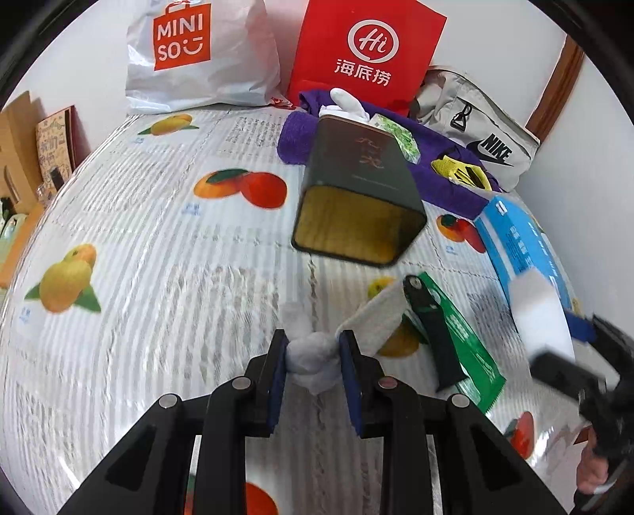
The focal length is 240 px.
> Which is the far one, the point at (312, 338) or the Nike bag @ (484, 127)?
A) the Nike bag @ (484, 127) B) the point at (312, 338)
A
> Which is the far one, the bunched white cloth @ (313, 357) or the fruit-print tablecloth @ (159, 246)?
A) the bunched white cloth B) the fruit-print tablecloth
B
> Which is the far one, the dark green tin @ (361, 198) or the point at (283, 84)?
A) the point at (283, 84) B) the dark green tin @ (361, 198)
A
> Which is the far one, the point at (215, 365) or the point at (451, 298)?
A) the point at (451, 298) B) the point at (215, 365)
A
